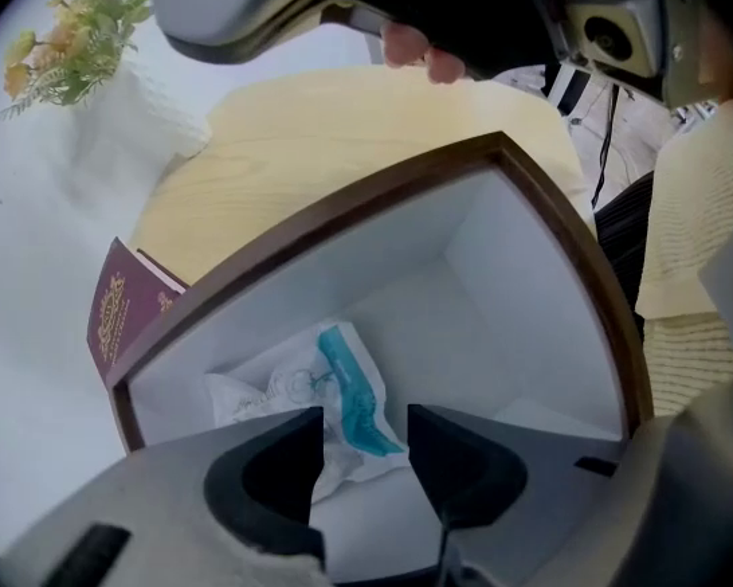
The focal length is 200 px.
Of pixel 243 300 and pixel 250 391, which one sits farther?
pixel 250 391

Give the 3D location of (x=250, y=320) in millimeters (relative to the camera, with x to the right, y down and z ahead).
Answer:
(-47, 10, 74)

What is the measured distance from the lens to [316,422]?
73mm

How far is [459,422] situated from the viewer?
6.2 centimetres

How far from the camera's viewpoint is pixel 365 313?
5.12 inches

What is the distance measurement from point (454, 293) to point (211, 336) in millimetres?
134

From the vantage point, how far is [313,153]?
0.183m

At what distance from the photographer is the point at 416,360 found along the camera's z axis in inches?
4.75

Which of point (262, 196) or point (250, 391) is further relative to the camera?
point (262, 196)

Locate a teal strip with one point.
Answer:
[357, 399]

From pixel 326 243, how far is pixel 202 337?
0.061 m

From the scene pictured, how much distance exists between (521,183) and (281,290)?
0.087m

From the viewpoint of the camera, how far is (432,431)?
67mm

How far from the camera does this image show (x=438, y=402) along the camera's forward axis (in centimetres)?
11.4

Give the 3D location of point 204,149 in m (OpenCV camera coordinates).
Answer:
(-0.241, -0.224, 0.224)

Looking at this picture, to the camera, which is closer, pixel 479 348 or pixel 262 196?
pixel 479 348

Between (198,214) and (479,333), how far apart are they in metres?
0.302

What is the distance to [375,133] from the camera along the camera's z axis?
0.181 m
